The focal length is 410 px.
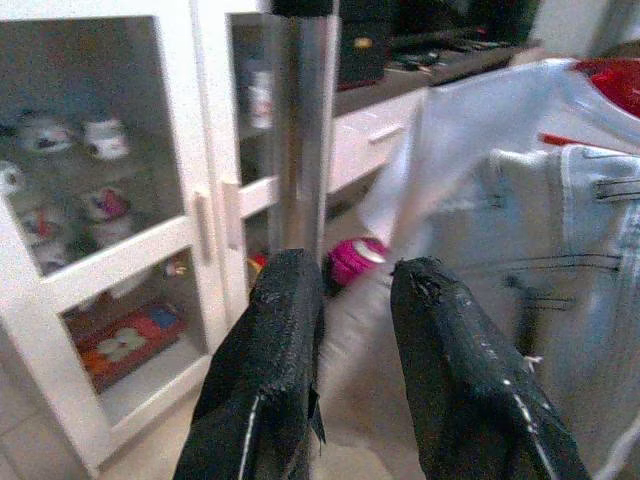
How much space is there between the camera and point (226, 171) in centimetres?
74.2

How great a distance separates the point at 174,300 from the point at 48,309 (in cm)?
30.6

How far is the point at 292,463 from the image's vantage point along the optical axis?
6.6 centimetres

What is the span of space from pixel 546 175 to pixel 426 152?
0.570 ft

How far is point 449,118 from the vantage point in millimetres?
367

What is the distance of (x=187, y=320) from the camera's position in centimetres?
90.4

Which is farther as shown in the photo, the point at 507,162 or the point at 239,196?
the point at 239,196

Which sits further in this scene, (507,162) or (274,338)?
(507,162)

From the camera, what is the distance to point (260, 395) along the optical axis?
0.189 ft

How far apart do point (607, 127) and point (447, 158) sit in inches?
4.81

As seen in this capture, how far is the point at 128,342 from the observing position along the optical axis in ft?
2.885

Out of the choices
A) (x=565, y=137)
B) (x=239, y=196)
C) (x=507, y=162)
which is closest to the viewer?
(x=507, y=162)

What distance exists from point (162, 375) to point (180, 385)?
4.4 cm

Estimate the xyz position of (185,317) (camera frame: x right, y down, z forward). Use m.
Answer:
(-0.304, 0.168, 0.898)

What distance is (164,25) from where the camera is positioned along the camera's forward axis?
552mm

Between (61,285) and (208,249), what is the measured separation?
25.3 centimetres

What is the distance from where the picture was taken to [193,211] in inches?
28.34

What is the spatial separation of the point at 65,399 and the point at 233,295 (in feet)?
1.166

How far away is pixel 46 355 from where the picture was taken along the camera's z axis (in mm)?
610

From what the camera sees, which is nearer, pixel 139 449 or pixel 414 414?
pixel 414 414

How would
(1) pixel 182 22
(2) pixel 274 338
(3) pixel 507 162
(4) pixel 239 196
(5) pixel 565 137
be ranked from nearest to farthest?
(2) pixel 274 338
(3) pixel 507 162
(5) pixel 565 137
(1) pixel 182 22
(4) pixel 239 196

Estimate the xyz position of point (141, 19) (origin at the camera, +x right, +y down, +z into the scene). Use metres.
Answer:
(-0.241, -0.293, 0.536)

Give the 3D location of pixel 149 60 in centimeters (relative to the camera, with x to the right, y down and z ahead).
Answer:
(-24.5, -25.4, 57.2)
